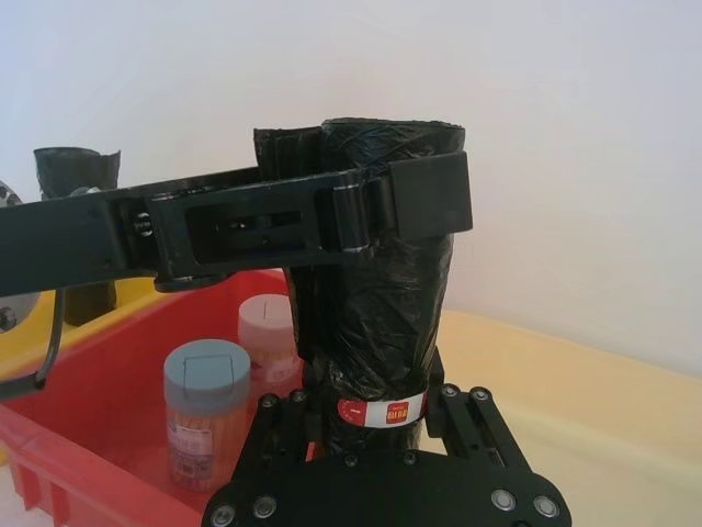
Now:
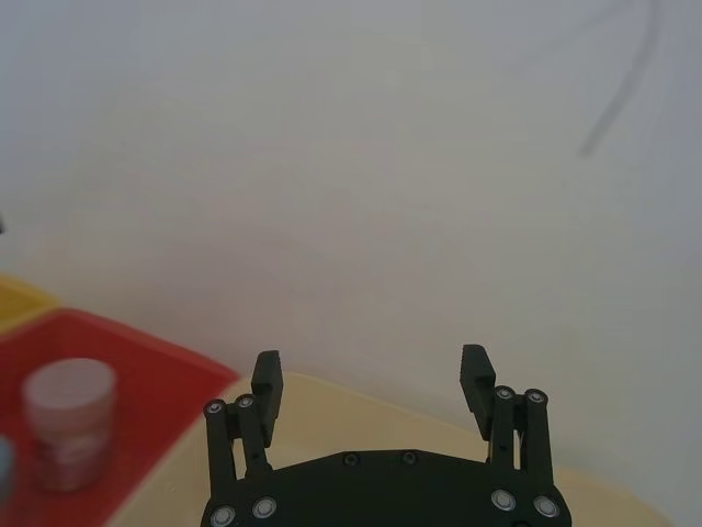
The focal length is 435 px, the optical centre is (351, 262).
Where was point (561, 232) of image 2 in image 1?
out of view
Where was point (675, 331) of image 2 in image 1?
out of view
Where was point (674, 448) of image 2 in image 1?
out of view
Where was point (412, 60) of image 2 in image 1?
out of view
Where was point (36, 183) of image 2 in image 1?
[199, 162]
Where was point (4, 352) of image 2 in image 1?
[204, 295]
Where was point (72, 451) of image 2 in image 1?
[276, 372]
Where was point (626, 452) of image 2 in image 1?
out of view
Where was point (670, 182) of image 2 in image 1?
out of view
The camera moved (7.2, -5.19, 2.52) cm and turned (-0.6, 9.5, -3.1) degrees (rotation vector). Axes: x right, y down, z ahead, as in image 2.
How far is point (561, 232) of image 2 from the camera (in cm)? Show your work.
In image 1: out of view, so can't triangulate
Depth ≈ 34.5 cm
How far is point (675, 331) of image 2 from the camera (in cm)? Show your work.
In image 1: out of view, so can't triangulate
Depth ≈ 35.0 cm
